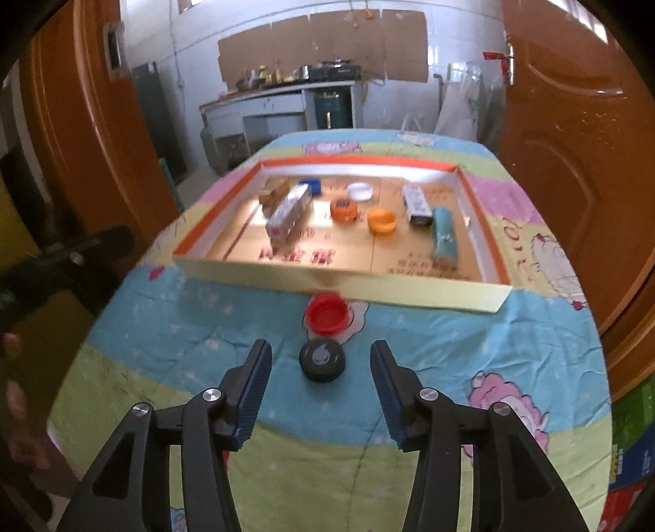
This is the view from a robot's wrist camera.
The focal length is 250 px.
Question: Which lies at the greater depth: the point at <269, 259> or the point at <450, 290>?
Answer: The point at <269, 259>

Question: Which lies at the greater depth: the point at <257, 124> or the point at <339, 301>?
Answer: The point at <257, 124>

Question: Which lies at the greater depth: the point at <316, 338> or the point at <341, 147>?
Answer: The point at <341, 147>

Question: Quick check: how far is the point at <339, 301> from the point at <316, 338>? Round it. Say it as you would aloud.
Answer: Three centimetres

Question: Camera distance of the point at <245, 477>? Round it. Say it as you would aloud.
Answer: Eleven centimetres

